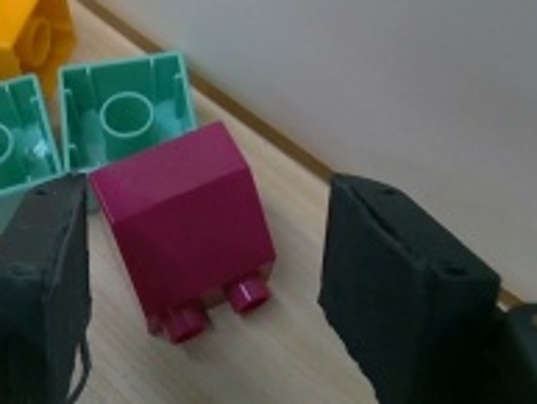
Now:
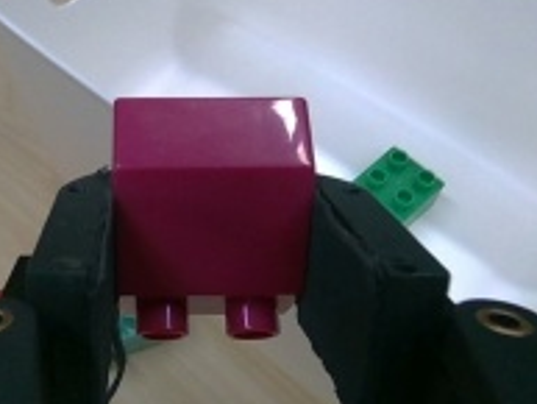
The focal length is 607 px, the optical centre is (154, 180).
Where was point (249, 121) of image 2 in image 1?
moved
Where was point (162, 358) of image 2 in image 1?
hidden
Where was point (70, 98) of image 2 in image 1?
out of view
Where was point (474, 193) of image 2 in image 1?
out of view
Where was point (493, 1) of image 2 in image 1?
out of view
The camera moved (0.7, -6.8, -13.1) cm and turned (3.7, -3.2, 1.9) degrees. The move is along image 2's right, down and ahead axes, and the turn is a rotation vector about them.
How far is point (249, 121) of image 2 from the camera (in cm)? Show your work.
Same point in image 1: it moved, so can't triangulate
Estimated depth ≈ 9.6 cm
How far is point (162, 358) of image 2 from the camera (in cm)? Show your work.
Same point in image 1: hidden, so can't triangulate
Estimated depth ≈ 28.7 cm
